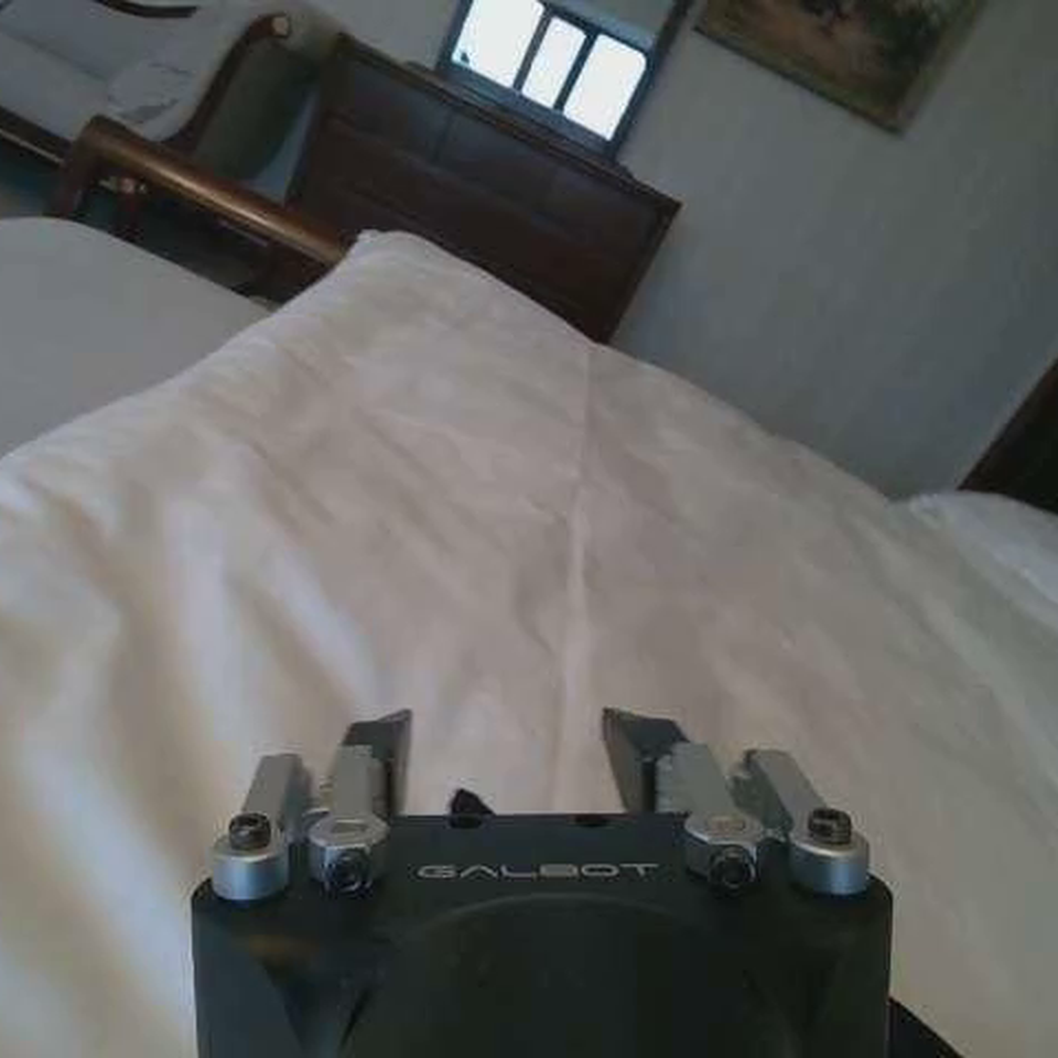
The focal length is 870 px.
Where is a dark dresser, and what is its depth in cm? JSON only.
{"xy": [408, 153], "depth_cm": 270.6}
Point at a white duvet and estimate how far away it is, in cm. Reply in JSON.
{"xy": [419, 501], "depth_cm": 53.3}
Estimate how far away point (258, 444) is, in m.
0.511
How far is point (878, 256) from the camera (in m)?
3.119
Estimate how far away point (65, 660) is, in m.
0.301
